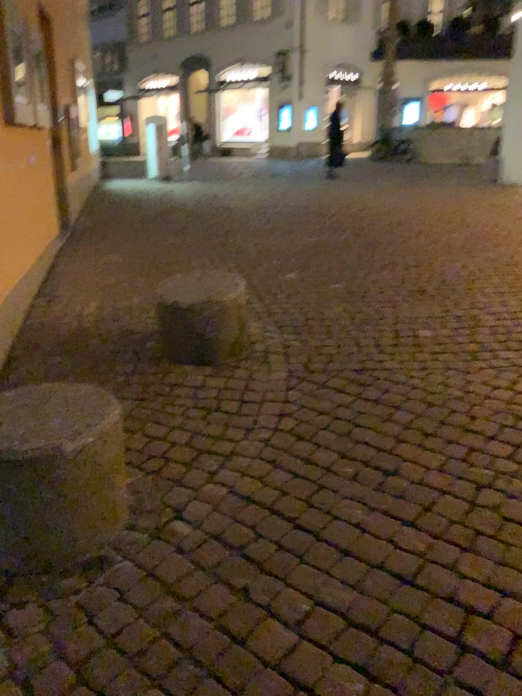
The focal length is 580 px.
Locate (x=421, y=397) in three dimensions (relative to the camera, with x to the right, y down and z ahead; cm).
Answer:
(74, 26, 265)

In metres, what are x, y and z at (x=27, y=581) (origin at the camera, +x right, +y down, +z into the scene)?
(-0.69, 0.71, 1.71)

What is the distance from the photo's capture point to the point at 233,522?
1931 millimetres

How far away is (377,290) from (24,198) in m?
2.46

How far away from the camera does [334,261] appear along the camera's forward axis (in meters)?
4.93

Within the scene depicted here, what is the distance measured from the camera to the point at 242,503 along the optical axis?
6.64 ft

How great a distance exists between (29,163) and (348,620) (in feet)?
11.3

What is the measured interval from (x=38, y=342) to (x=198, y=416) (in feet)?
3.92

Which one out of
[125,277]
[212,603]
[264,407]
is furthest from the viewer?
[125,277]

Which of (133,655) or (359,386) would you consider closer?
(133,655)

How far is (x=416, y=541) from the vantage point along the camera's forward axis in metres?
1.79

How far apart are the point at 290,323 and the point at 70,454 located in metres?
2.11

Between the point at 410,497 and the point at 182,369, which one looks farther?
the point at 182,369

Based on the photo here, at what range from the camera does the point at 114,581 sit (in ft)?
5.59

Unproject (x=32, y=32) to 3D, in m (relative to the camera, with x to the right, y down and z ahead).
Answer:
(-1.60, -2.16, 4.07)

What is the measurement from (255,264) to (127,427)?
2.70m

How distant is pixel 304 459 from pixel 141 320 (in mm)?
1736

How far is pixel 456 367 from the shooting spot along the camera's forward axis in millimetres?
2941

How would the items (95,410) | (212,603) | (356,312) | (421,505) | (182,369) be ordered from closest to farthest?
(212,603)
(95,410)
(421,505)
(182,369)
(356,312)

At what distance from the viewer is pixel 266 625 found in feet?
5.02

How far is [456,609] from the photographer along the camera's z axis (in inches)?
60.4

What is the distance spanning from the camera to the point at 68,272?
4500 millimetres
